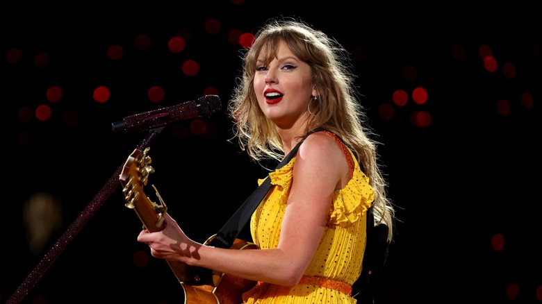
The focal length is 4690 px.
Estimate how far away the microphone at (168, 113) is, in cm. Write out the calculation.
Edge pixels: (113, 131), (220, 102)
Physical span parallel to the image plane ≈ 26.3 cm
Apparent span = √((220 − 113)² + (131 − 102)²) = 111 px
Depth = focal length × physical span ÷ apparent span = 4690 × 26.3 ÷ 111 = 1111.2 cm
